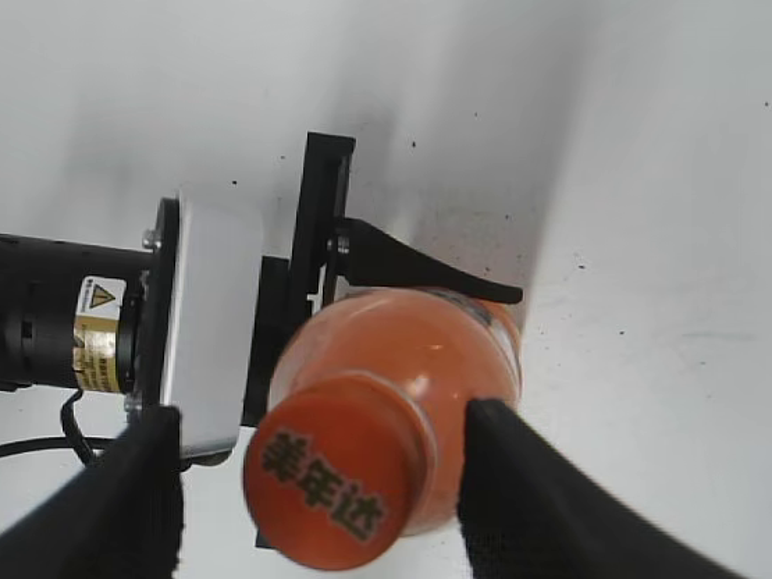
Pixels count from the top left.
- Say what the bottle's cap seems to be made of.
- Plastic
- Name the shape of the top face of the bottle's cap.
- Round
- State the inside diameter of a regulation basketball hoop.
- 18 inches (about 46 cm)
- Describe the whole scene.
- A bottle with orange contents and a printed cap is seen from above, over a pale, speckled surface. A black and silver gripper mechanism with a cable reaches in from the left beside the bottle. Two dark, blurry fingers show at the bottom edge of the view.
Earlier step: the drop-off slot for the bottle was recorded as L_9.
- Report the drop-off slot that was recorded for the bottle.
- The recorded drop-off slot is L_9.
